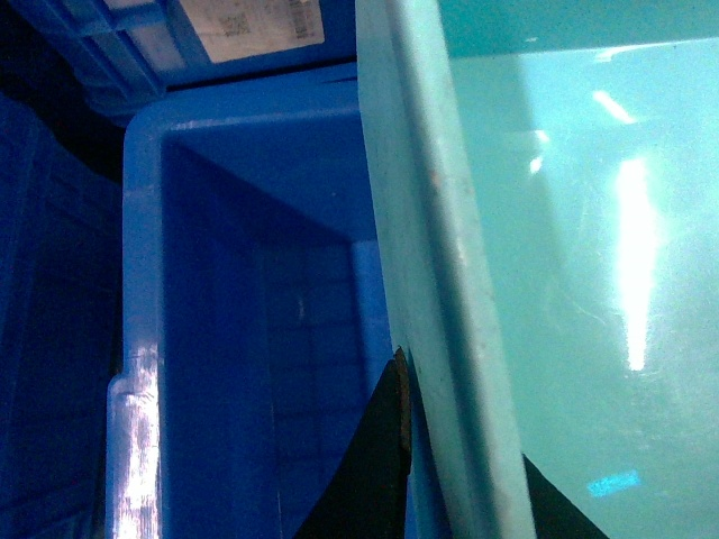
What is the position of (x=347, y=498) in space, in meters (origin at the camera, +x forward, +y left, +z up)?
(0.064, 0.003, -0.031)

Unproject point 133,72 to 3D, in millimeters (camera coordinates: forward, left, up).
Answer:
(363, 189, 167)

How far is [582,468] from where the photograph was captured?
0.143 meters

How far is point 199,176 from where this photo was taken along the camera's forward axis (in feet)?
0.708

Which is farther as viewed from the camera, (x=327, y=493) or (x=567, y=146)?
(x=567, y=146)

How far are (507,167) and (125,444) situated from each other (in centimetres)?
16.5

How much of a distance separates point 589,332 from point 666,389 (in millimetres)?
32

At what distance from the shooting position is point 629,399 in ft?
0.477

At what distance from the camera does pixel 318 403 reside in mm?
324

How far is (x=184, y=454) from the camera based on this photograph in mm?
175

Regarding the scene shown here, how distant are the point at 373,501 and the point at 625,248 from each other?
126 millimetres

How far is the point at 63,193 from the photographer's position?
16.72 inches

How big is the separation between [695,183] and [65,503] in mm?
520

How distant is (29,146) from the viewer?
1.255 ft

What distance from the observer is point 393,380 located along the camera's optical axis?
9.0cm

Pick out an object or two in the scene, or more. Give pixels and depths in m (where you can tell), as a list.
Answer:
- box (561, 225): 0.148 m
- crate (225, 281)
- white label (253, 24): 0.342 m

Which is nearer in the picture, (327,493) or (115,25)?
(327,493)

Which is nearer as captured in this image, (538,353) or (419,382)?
(419,382)
